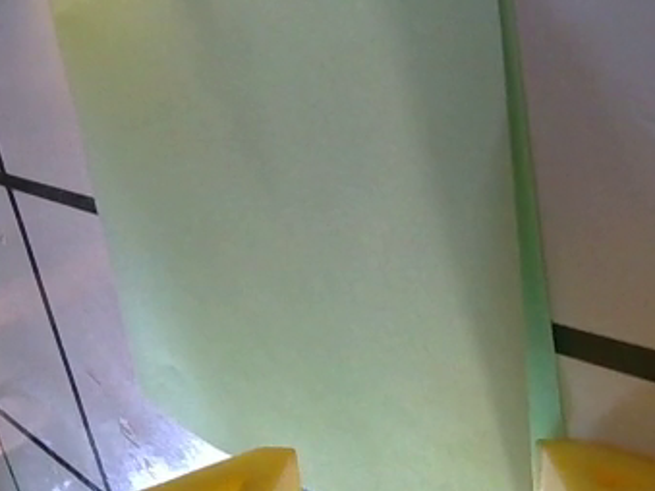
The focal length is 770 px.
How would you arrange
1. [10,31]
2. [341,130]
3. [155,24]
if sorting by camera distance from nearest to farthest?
[341,130], [155,24], [10,31]

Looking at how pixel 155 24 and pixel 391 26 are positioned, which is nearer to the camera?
pixel 391 26

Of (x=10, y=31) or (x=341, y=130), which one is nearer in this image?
(x=341, y=130)

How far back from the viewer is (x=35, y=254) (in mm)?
199

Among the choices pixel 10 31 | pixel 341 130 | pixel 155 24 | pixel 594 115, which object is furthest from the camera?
pixel 10 31

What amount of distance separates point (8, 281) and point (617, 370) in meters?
0.189

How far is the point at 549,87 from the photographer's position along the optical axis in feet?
0.239

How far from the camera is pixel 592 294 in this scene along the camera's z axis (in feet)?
0.258

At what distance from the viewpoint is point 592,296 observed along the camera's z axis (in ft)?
0.258

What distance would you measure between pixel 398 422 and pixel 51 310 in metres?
0.127

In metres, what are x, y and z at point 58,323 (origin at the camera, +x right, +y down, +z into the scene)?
(-0.070, 0.020, 0.207)

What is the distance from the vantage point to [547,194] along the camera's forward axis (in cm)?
7.8

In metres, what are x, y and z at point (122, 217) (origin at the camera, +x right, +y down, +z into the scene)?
(-0.040, -0.006, 0.154)

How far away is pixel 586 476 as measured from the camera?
77 millimetres

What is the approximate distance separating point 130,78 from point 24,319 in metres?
0.121

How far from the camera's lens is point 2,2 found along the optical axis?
15.8 centimetres

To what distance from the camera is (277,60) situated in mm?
101

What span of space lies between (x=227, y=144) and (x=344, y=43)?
0.108 ft

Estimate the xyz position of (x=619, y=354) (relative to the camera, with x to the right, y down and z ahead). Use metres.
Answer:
(0.031, 0.012, 0.079)

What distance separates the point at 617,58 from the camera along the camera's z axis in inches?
2.62

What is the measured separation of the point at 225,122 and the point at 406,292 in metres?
0.039

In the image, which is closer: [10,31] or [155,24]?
[155,24]

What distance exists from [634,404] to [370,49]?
50 millimetres
